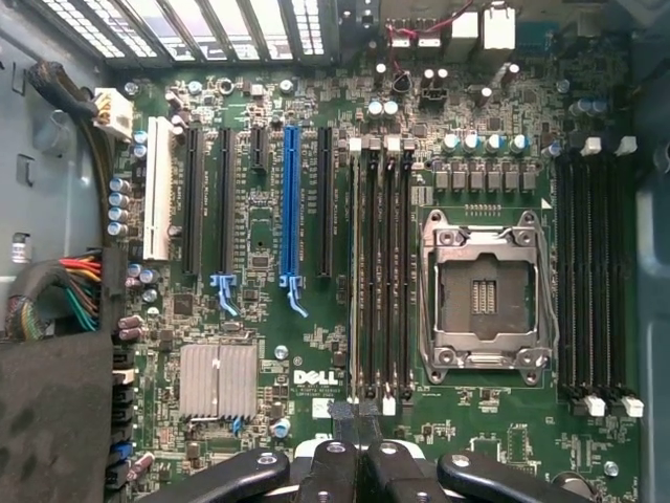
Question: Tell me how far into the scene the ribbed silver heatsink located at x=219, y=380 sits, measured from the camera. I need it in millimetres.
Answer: About 245 mm.

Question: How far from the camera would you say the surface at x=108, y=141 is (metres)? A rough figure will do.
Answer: About 0.26 m.

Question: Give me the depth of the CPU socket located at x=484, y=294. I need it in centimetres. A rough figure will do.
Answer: About 25 cm.

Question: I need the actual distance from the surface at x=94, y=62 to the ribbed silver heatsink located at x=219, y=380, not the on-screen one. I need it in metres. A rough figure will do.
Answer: About 0.21 m.

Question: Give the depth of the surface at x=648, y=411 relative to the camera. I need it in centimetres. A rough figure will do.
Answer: About 24 cm.

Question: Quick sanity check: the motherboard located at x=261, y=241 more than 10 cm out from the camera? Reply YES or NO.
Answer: YES.

